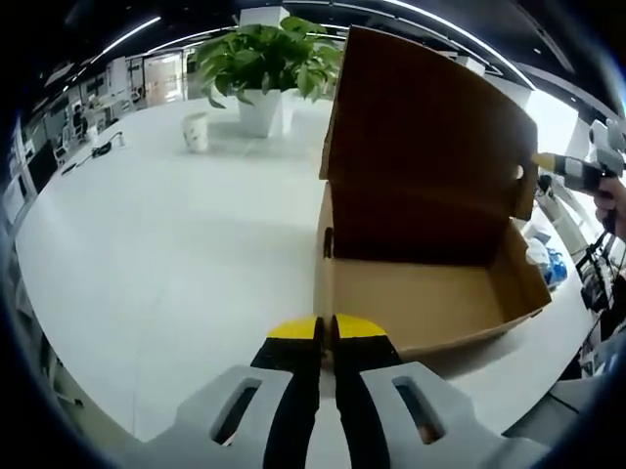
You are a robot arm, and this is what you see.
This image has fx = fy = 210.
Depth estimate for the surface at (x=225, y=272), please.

21.4 centimetres

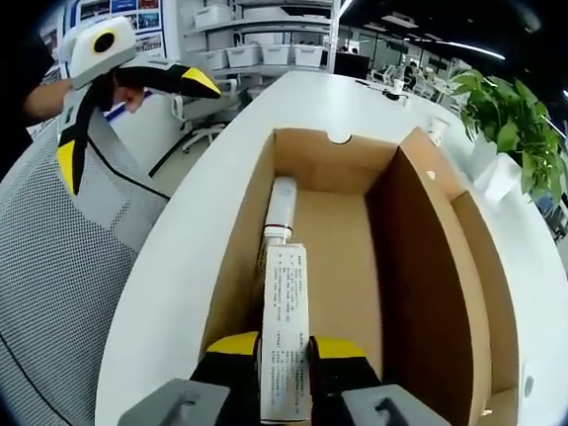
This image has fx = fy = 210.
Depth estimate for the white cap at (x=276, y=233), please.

19.7 centimetres

